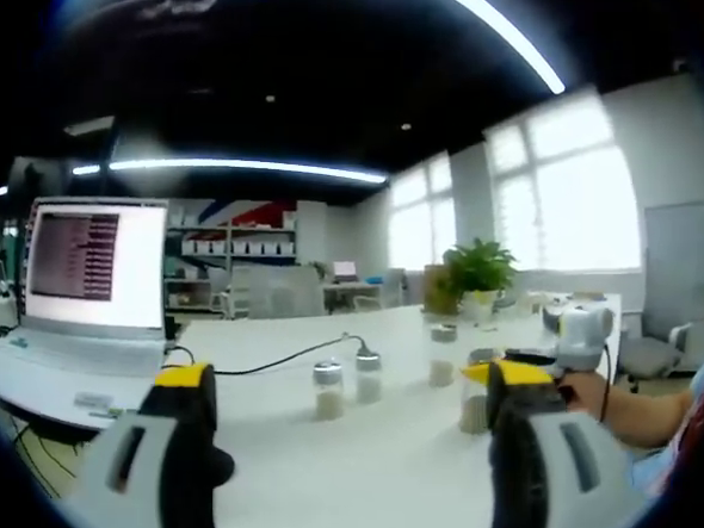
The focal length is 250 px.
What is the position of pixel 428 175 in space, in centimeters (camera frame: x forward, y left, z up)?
(362.0, -121.6, 138.6)

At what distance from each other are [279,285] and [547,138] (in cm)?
289.6

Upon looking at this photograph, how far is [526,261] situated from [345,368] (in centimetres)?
248.2

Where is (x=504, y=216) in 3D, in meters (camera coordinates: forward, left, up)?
(2.417, -1.734, 0.531)

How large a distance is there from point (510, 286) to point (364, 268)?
4427mm

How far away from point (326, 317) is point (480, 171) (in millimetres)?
2667

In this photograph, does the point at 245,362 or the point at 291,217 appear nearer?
the point at 245,362

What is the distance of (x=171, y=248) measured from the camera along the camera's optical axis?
302.2 centimetres

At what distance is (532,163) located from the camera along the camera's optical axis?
198.7 centimetres

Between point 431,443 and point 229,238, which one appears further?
point 229,238

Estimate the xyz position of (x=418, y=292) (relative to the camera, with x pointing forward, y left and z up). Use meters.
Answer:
(3.852, -1.053, -0.459)

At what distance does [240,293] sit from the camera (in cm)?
206.4

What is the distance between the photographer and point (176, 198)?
4251 millimetres

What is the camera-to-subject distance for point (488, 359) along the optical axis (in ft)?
0.925

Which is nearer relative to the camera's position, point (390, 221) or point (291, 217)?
point (390, 221)

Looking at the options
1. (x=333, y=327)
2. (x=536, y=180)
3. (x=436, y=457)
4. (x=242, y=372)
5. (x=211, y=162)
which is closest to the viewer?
(x=436, y=457)

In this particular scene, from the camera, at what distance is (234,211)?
16.132 feet

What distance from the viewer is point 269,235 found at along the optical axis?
200.21 inches

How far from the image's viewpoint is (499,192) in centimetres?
244.8

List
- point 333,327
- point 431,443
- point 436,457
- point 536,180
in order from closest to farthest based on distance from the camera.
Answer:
point 436,457
point 431,443
point 333,327
point 536,180

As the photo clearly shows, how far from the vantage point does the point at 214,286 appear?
10.269 ft

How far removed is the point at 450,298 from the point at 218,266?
474.5 centimetres

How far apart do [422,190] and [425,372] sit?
12.100 ft
